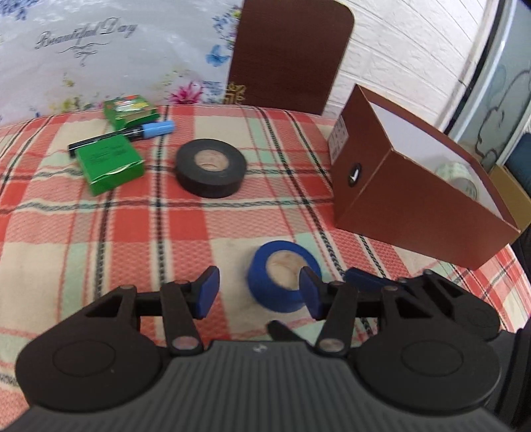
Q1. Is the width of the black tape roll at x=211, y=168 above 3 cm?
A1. yep

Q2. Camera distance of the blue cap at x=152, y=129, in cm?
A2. That's 25.5 cm.

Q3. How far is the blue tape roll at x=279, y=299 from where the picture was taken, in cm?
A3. Maybe 15.6 cm.

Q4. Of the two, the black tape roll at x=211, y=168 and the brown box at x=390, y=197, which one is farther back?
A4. My answer is the black tape roll.

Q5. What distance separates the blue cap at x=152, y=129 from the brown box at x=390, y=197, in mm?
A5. Best guess: 259 mm.

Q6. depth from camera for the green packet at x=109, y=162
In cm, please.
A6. I'd estimate 19.6 cm.

